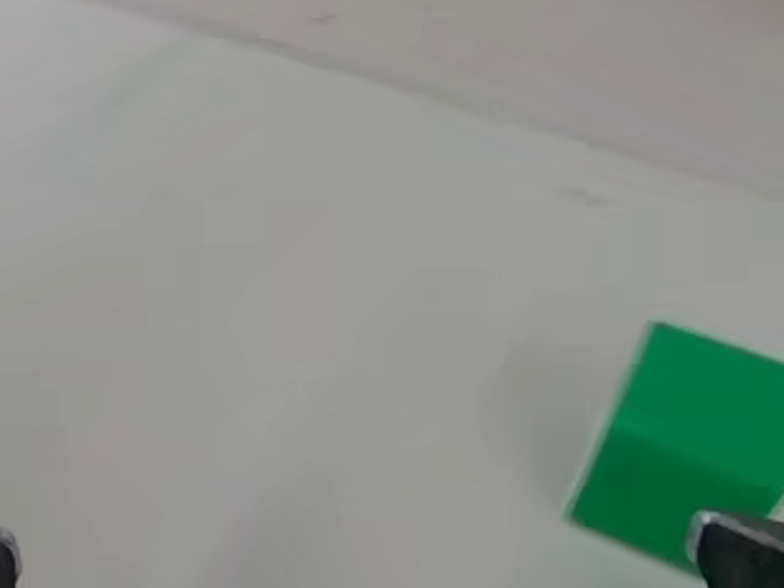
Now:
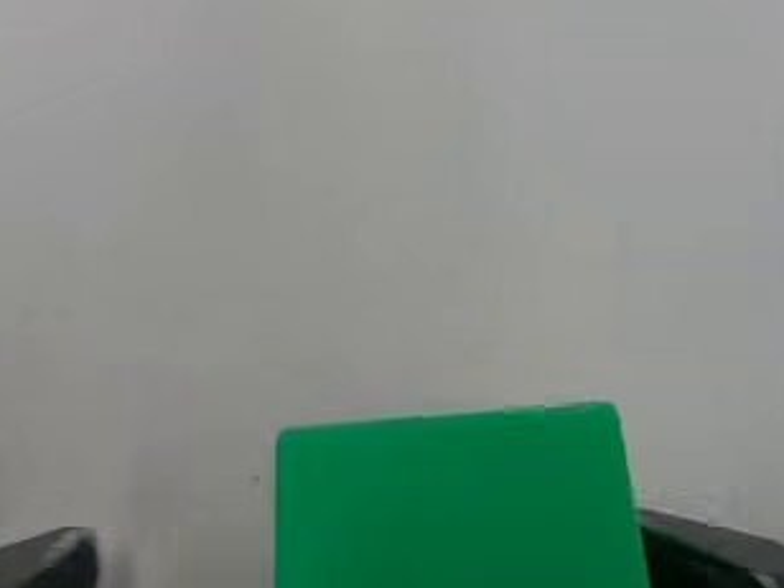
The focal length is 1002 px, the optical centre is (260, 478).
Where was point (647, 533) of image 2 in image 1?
on the gripper
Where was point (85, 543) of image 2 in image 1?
on the gripper
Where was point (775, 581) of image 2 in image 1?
on the gripper
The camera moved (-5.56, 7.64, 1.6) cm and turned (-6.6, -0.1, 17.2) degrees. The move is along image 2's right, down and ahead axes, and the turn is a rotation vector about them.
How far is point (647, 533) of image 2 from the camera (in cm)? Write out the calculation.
Match in image 1: it moves with the camera, so can't triangulate
Depth by eye ~ 9.3 cm
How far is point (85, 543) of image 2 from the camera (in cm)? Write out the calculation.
Match in image 1: it moves with the camera, so can't triangulate
Depth by eye ~ 10.3 cm
